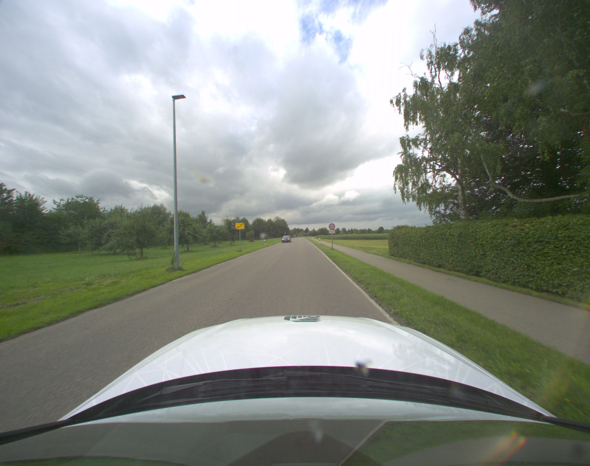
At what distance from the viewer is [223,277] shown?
795 centimetres

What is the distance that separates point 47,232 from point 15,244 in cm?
554

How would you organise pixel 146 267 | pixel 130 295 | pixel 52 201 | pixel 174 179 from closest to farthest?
pixel 130 295 < pixel 174 179 < pixel 146 267 < pixel 52 201

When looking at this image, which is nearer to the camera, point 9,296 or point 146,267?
point 9,296

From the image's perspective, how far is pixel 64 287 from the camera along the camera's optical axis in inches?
299

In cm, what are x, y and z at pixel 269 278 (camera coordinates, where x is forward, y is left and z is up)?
(759, 103, -160)

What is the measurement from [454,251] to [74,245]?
59414 mm

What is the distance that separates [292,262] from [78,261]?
2512cm

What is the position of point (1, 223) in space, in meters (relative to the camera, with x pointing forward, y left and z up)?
(33.89, 45.67, 1.30)

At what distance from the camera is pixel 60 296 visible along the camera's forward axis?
6.41 metres

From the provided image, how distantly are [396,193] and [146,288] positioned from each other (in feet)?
54.3

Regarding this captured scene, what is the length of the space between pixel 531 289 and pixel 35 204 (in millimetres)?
60418

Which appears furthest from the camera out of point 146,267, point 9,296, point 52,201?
point 52,201

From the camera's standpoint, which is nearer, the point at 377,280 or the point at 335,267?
the point at 377,280

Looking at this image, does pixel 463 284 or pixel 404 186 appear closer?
pixel 463 284

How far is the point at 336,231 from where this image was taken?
68.4ft

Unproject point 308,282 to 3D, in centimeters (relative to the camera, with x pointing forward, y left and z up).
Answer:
(688, -28, -156)

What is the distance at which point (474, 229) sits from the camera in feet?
31.4

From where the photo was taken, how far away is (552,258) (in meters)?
6.54

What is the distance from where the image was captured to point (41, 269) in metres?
16.6

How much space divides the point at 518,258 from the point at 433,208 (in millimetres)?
8532

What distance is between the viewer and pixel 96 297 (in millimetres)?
5966

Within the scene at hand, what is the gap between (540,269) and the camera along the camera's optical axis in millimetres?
6749
